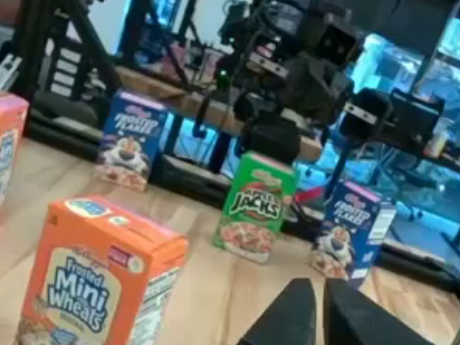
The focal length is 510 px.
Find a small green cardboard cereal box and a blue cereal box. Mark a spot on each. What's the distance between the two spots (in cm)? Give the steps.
Small green cardboard cereal box: at (264, 184), depth ~ 60.0 cm
Blue cereal box: at (361, 214), depth ~ 63.4 cm
Offset across the image ~ 12.5 cm
Depth offset = 63.4 - 60.0 = 3.4 cm
Total distance = sqrt(offset across the image**2 + depth offset**2) = sqrt(12.5**2 + 3.4**2) = 13.0 cm
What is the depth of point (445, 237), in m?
5.044
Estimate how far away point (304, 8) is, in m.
0.572
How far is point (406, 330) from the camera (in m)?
0.080
